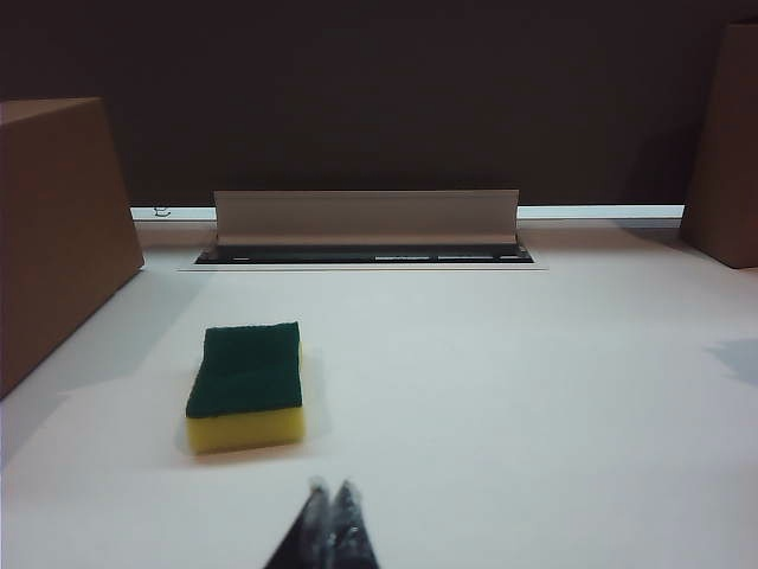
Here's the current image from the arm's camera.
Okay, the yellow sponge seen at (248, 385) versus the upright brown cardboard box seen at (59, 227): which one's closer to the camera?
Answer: The yellow sponge.
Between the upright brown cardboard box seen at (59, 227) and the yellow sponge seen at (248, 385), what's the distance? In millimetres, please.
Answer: About 229 millimetres.
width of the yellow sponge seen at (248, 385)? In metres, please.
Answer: About 0.069 metres.
